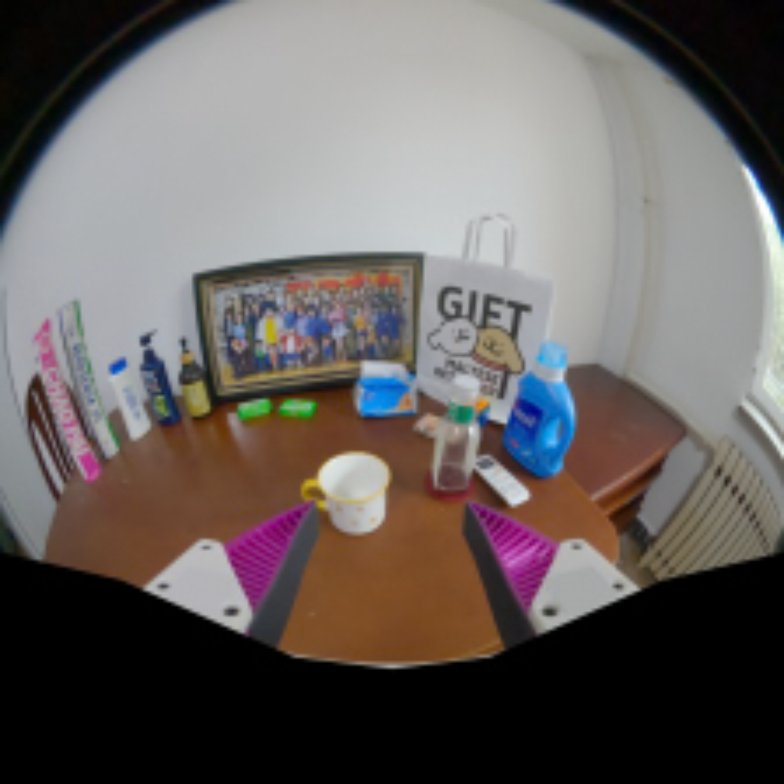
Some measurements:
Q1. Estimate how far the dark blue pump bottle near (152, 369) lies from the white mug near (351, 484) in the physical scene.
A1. About 53.9 cm

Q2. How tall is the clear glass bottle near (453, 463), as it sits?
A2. About 19.7 cm

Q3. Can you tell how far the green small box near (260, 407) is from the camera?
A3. About 67.7 cm

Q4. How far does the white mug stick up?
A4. About 8.7 cm

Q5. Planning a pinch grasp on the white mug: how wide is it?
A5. About 11.1 cm

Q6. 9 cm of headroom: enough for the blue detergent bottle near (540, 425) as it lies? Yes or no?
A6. No

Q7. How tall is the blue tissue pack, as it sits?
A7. About 10.2 cm

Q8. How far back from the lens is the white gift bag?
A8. About 60.6 cm

